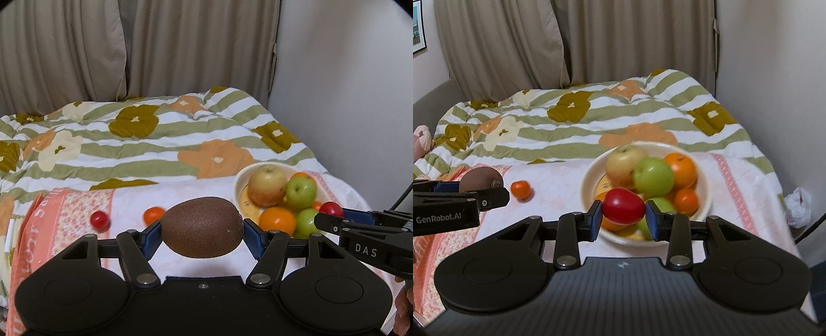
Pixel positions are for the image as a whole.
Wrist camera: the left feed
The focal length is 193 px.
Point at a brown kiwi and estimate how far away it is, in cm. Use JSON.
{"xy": [201, 226], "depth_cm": 12.4}
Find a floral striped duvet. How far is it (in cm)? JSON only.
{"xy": [129, 144], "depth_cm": 75.4}
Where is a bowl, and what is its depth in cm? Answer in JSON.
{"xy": [238, 183], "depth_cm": 33.6}
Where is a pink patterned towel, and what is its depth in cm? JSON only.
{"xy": [51, 227], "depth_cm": 25.6}
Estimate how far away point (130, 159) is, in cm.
68.8
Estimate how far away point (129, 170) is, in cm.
64.2
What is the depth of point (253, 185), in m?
0.313
